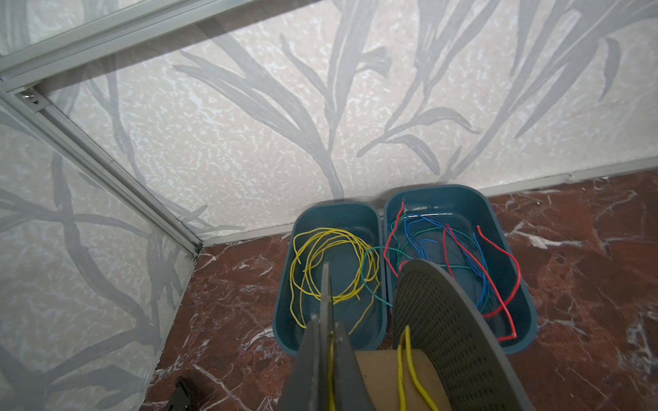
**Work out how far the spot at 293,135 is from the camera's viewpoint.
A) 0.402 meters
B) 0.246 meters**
A)

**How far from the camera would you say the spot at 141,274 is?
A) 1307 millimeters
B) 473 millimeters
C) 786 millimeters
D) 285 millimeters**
B)

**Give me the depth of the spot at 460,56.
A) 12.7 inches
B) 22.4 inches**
A)

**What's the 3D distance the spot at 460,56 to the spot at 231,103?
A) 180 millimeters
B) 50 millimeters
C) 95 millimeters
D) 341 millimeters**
D)

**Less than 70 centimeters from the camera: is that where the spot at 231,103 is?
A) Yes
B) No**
A)

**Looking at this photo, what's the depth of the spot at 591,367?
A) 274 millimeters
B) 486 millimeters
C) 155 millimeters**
A)

